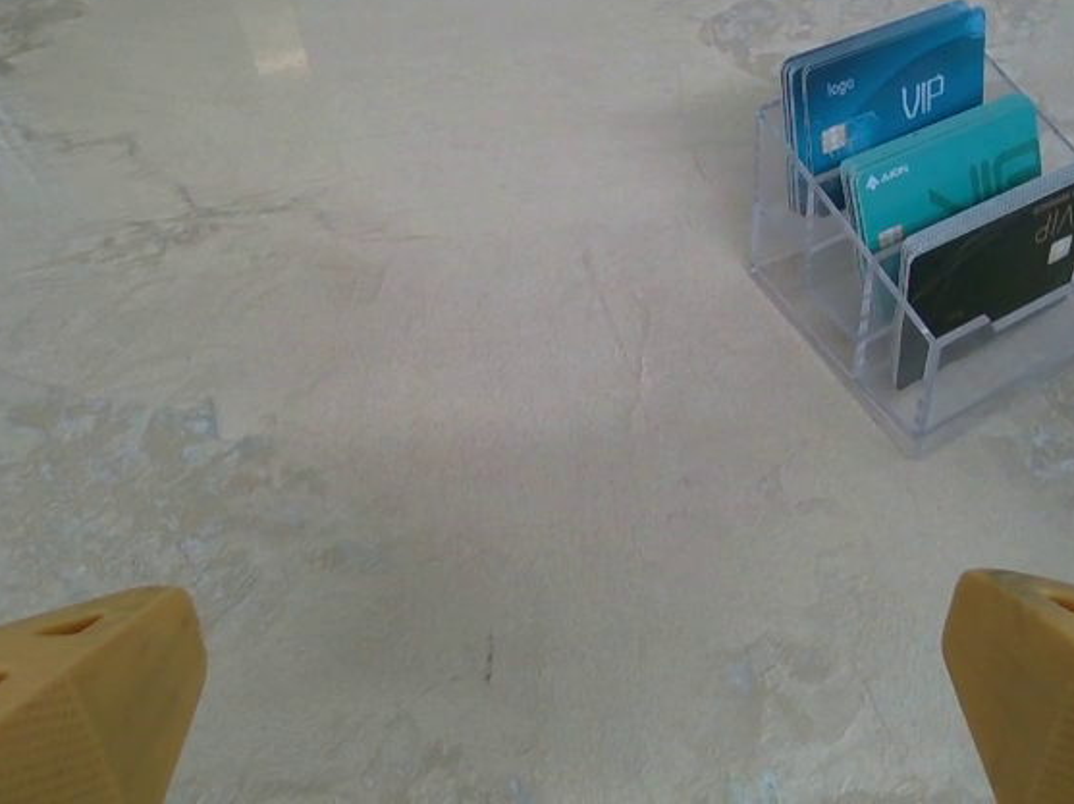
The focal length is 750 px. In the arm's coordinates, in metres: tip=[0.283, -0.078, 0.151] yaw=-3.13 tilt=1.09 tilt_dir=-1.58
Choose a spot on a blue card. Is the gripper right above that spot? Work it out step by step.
Blue card: pixel (895, 81)
Going straight down, the gripper lands at: (549, 762)
Offset right in the image ≈ 0.121 m
Offset up in the image ≈ 0.208 m
Image right, in the arm's axes = (cos(yaw), sin(yaw)) = (cos(-3.13), sin(-3.13)) = (-1.000, -0.012)
Image up, in the arm's axes = (-sin(yaw), cos(yaw)) = (0.012, -1.000)
Move = offset right · image right + offset up · image up = 0.121 · (-1.000, -0.012) + 0.208 · (0.012, -1.000) = (-0.119, -0.209) m
Goal = tip + move = (0.283, -0.078) + (-0.119, -0.209) = (0.164, -0.287) m
Distance to move = √((-0.119)² + (-0.209)²) = 0.241 m
Lined up (within 0.02 m)? 0.241 ≥ 0.02, so no
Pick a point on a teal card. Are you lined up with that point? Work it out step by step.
Teal card: pixel (953, 168)
Going straight down, the gripper lands at: (549, 762)
Offset right in the image ≈ 0.139 m
Offset up in the image ≈ 0.175 m
Image right, in the arm's axes = (cos(yaw), sin(yaw)) = (cos(-3.13), sin(-3.13)) = (-1.000, -0.012)
Image up, in the arm's axes = (-sin(yaw), cos(yaw)) = (0.012, -1.000)
Move = offset right · image right + offset up · image up = 0.139 · (-1.000, -0.012) + 0.175 · (0.012, -1.000) = (-0.137, -0.177) m
Goal = tip + move = (0.283, -0.078) + (-0.137, -0.177) = (0.146, -0.255) m
Distance to move = √((-0.137)² + (-0.177)²) = 0.224 m
Lined up (within 0.02 m)? 0.224 ≥ 0.02, so no
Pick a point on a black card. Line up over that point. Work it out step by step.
Black card: pixel (1001, 265)
Going straight down, the gripper lands at: (549, 762)
Offset right in the image ≈ 0.153 m
Offset up in the image ≈ 0.145 m
Image right, in the arm's axes = (cos(yaw), sin(yaw)) = (cos(-3.13), sin(-3.13)) = (-1.000, -0.012)
Image up, in the arm's axes = (-sin(yaw), cos(yaw)) = (0.012, -1.000)
Move = offset right · image right + offset up · image up = 0.153 · (-1.000, -0.012) + 0.145 · (0.012, -1.000) = (-0.151, -0.147) m
Goal = tip + move = (0.283, -0.078) + (-0.151, -0.147) = (0.132, -0.225) m
Distance to move = √((-0.151)² + (-0.147)²) = 0.211 m
Lined up before the move (within 0.02 m)? 0.211 ≥ 0.02, so no
